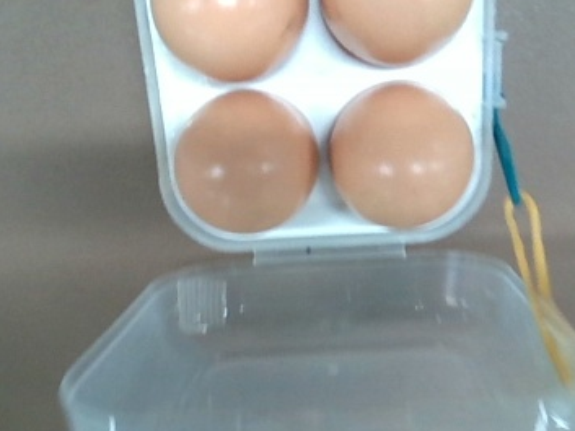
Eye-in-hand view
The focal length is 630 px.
Ranking pixel <434, 243> and pixel <370, 230> by distance from the camera, which comes out farther? Answer: pixel <434, 243>
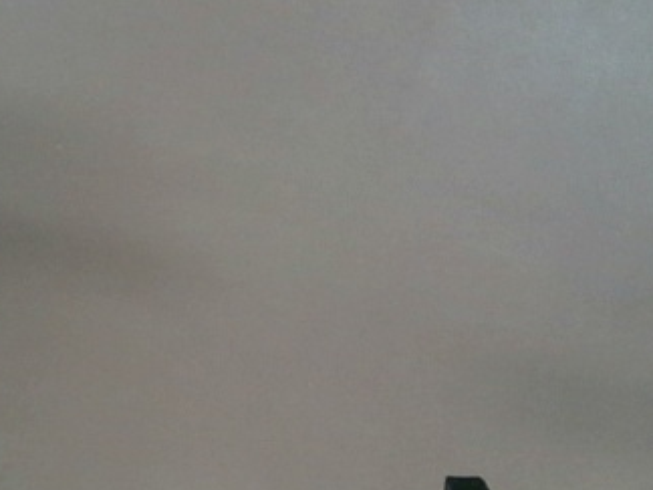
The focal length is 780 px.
Ranking pixel <389, 154> and pixel <625, 486> by distance from the camera, which comes out farther? Answer: pixel <625, 486>
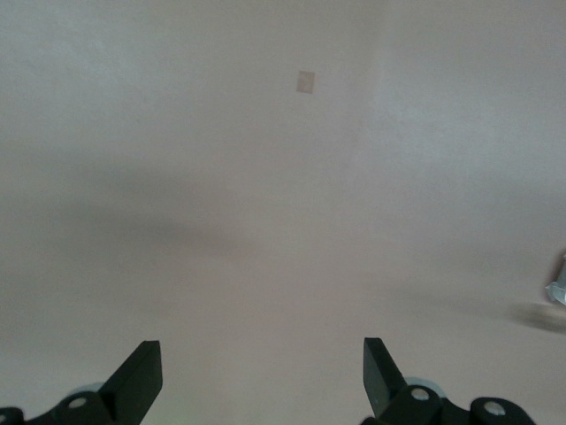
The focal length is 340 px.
Ranking pixel <447, 166> and pixel <289, 407> by distance from the camera, which comes out farther? Answer: pixel <289, 407>
